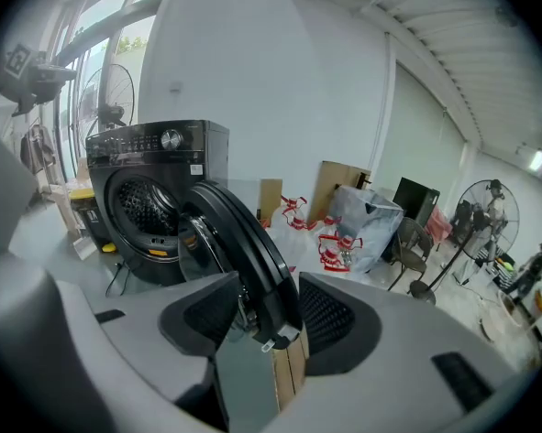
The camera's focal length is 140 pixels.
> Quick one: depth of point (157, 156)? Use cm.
Approx. 35.6 cm
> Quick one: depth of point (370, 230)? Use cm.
Approx. 100.3 cm
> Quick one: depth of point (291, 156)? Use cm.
Approx. 116.2 cm
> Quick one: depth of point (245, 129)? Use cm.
Approx. 100.9 cm
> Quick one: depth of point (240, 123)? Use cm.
Approx. 98.1 cm
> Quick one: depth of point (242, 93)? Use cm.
Approx. 86.4 cm
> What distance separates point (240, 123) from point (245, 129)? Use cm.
Approx. 6.6 cm
